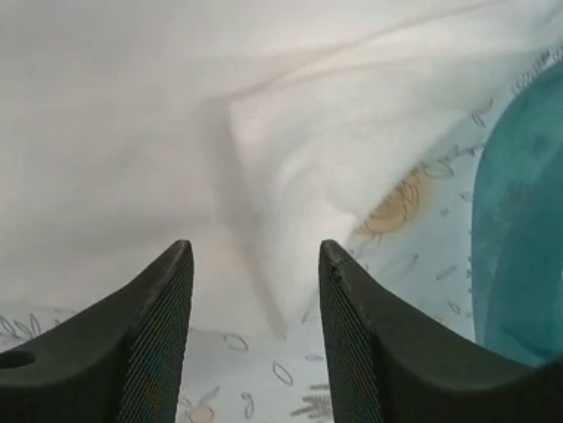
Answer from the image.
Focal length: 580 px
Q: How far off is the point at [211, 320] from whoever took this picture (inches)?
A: 8.3 inches.
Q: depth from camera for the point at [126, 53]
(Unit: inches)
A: The point at [126, 53] sits about 6.7 inches away.
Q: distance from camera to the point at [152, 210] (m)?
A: Roughly 0.191 metres.
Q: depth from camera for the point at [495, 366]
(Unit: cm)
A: Depth: 7.5 centimetres.
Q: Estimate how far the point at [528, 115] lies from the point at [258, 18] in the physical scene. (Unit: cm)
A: I'd say 10.8 centimetres.
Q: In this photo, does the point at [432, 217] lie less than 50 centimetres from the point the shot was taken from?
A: Yes
